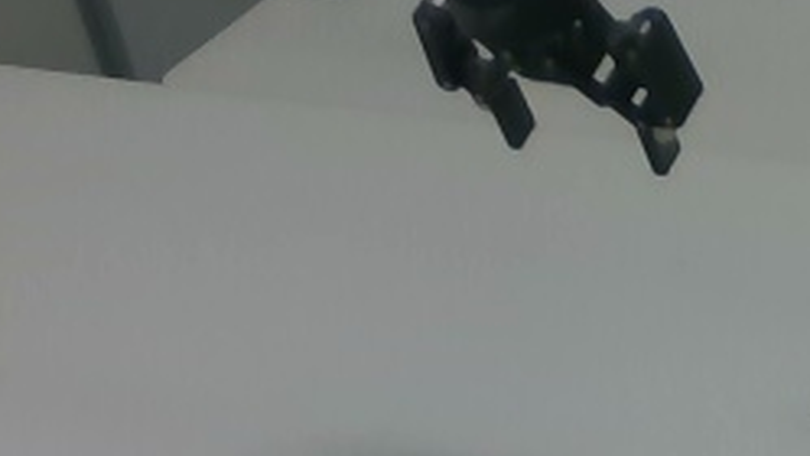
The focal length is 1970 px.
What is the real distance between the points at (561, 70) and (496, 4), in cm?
6.1
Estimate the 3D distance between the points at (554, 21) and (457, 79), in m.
0.12
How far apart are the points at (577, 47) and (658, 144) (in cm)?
7.6
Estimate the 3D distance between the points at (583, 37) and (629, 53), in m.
0.03
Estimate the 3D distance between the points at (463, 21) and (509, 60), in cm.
4.7
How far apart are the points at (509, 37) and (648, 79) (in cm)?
7.2
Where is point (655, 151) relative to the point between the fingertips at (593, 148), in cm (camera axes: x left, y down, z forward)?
-3.3, 0.4, -4.2
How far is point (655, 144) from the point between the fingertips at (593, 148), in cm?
5.4
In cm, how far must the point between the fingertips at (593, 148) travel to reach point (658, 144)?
5.4
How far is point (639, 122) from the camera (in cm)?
100.2
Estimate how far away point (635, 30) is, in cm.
95.8
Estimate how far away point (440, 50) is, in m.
1.03
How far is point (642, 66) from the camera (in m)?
0.96
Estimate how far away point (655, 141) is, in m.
1.02
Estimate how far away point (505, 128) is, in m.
1.07
